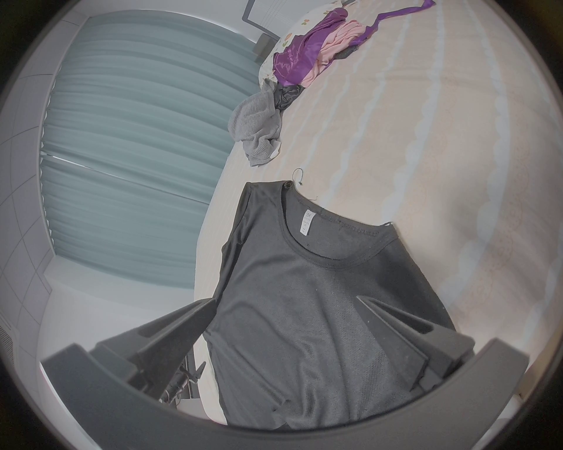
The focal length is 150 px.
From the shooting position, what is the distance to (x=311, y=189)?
21.1 centimetres

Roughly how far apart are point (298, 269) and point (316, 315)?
60 millimetres

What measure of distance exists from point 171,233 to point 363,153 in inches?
81.89

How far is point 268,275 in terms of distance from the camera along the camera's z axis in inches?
9.30

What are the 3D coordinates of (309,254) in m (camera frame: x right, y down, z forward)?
(0.033, 0.035, 0.178)

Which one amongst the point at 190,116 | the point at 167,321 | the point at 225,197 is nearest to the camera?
the point at 167,321

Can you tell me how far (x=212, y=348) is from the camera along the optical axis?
389 mm

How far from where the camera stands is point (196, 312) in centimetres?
6.9

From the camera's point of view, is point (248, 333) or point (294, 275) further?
point (248, 333)

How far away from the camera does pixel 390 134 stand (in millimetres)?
124

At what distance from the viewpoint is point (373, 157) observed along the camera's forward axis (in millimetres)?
139

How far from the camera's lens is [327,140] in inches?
8.02

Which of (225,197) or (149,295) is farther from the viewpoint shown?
(149,295)

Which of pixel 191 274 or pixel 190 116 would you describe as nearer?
pixel 190 116

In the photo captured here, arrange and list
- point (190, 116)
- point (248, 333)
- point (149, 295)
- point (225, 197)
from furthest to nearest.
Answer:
point (149, 295) → point (190, 116) → point (225, 197) → point (248, 333)

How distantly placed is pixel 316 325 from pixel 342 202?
13.8 centimetres

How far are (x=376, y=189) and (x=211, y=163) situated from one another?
159.1 centimetres

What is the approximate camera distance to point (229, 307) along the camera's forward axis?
0.338m

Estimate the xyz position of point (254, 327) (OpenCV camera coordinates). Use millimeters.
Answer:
(-46, 176, 231)

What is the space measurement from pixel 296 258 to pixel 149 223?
6.575 feet

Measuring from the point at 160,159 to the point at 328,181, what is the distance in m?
1.660

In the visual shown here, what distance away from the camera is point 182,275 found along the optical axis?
2065 mm

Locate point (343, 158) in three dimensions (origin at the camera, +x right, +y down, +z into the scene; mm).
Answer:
(78, -83, 174)
